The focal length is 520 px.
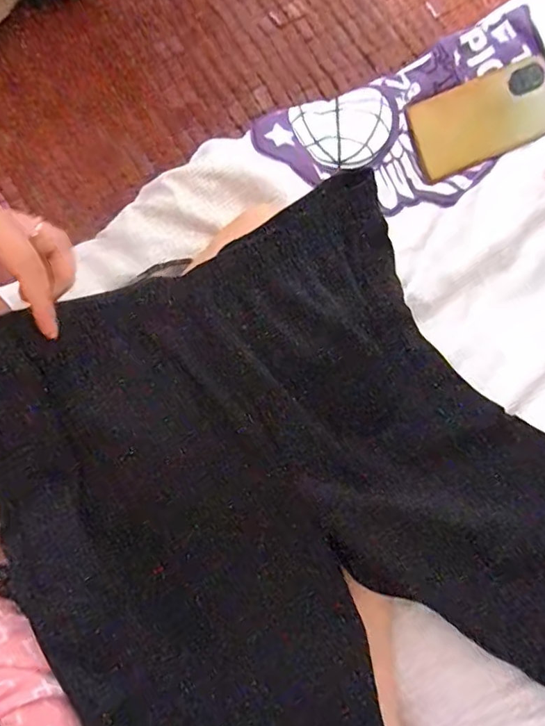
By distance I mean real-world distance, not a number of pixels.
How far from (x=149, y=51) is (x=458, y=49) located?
0.329 metres

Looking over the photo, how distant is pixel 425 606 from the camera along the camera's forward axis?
437mm

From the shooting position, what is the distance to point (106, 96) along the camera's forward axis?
589 millimetres

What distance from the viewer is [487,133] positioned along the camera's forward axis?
520 millimetres

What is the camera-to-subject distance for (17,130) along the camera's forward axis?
578mm

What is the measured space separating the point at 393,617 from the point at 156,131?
54.8 centimetres

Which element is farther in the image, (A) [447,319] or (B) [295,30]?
(B) [295,30]

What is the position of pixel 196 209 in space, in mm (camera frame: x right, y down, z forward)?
(-68, -136, 476)

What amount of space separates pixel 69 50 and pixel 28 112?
8.3cm

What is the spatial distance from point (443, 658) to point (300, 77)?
61.1 centimetres

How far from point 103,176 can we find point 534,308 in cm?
46.3

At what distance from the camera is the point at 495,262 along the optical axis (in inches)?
19.94

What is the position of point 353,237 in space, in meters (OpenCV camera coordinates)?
(0.064, -0.098, 0.417)

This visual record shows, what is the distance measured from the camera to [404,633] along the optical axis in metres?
0.441

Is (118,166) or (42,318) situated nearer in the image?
(42,318)

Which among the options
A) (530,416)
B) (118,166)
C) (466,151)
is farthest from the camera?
(118,166)

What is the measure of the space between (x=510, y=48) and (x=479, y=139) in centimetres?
9.4

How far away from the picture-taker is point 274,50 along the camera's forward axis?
1.989 feet

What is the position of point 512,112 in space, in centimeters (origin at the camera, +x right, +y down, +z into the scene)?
(23.5, -24.3, 52.1)

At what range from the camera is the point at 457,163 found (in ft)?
1.711

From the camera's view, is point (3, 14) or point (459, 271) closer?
point (459, 271)

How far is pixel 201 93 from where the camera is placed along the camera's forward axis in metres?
0.598

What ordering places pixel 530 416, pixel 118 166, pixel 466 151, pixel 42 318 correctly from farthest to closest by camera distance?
pixel 118 166 → pixel 466 151 → pixel 530 416 → pixel 42 318
